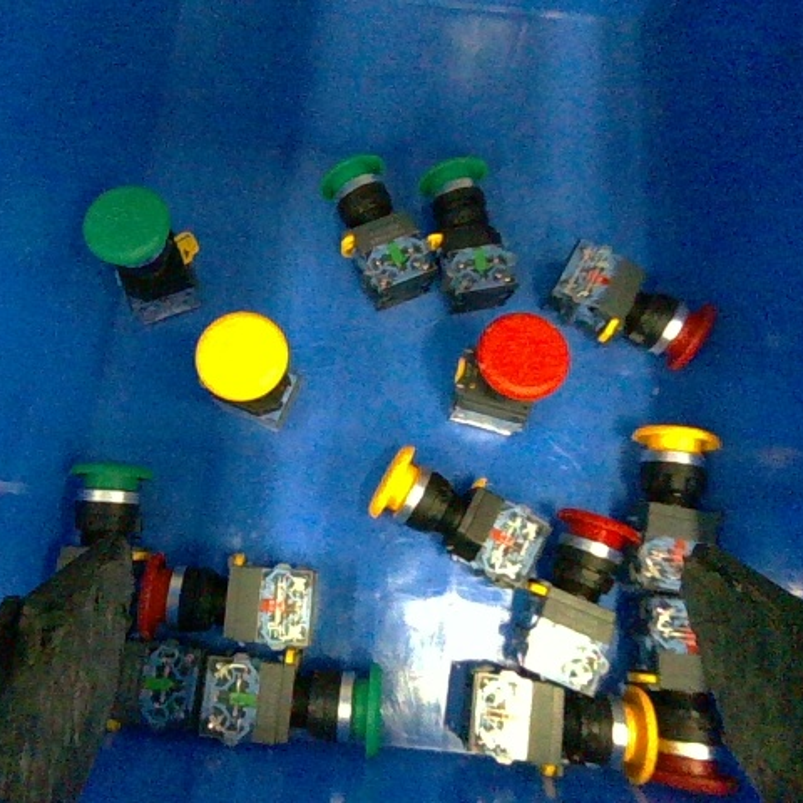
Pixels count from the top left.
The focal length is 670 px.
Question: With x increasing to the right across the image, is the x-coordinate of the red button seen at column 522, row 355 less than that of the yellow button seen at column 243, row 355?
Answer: no

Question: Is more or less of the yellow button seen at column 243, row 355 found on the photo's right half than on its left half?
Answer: less

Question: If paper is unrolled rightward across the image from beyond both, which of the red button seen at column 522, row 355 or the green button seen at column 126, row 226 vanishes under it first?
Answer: the green button

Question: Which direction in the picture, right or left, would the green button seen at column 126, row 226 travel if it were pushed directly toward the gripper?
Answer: right

